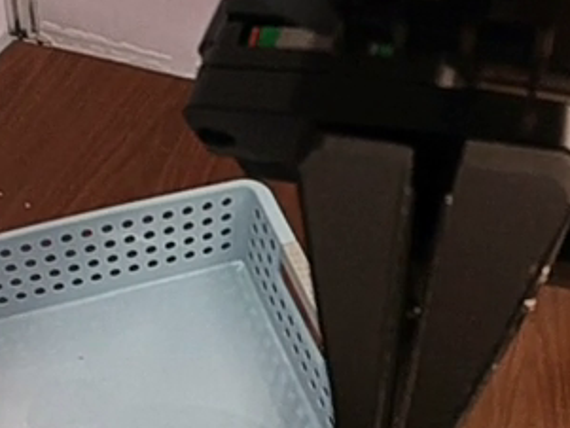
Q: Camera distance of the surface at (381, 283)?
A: around 0.099 meters
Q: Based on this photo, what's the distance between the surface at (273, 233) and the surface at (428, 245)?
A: around 0.336 meters
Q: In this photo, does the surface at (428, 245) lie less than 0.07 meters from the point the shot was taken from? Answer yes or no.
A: no
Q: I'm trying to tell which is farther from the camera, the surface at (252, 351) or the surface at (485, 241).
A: the surface at (252, 351)
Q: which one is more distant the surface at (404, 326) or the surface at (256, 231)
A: the surface at (256, 231)
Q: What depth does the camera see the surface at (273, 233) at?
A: around 0.436 meters
